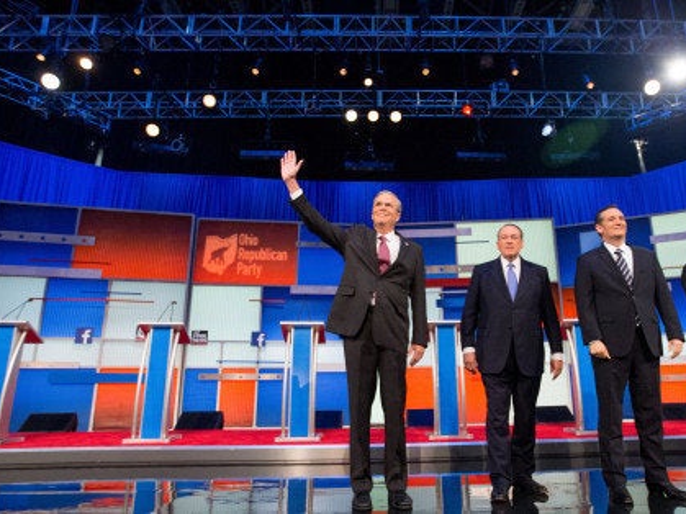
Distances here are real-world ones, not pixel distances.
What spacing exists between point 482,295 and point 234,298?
18.4ft

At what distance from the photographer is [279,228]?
8.50 metres

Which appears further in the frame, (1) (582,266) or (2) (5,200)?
(2) (5,200)

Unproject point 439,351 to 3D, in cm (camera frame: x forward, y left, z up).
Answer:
(488, -98, -95)

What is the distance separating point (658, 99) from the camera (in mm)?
8995

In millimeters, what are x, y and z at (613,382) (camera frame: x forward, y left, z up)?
(2634, -1529, -710)

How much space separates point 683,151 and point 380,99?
6.31 metres

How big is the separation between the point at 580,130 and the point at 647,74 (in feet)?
6.52

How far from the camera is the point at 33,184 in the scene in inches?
363

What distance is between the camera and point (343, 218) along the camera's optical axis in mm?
9750

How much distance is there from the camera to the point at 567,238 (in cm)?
802

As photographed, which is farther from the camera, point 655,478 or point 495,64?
point 495,64

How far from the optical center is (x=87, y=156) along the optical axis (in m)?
10.6

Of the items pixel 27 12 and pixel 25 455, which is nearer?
pixel 25 455

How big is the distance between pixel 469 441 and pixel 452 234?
446 centimetres

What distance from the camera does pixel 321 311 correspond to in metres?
8.26

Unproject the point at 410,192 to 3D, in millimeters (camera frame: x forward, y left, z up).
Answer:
(9874, -1376, 1303)

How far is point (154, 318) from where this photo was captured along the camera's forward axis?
313 inches

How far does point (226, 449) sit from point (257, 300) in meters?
3.95

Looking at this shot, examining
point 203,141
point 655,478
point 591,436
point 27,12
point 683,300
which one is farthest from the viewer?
point 203,141

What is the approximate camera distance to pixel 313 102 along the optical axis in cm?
949

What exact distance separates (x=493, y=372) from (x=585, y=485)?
905 millimetres

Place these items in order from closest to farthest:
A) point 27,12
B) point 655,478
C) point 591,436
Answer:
1. point 655,478
2. point 591,436
3. point 27,12
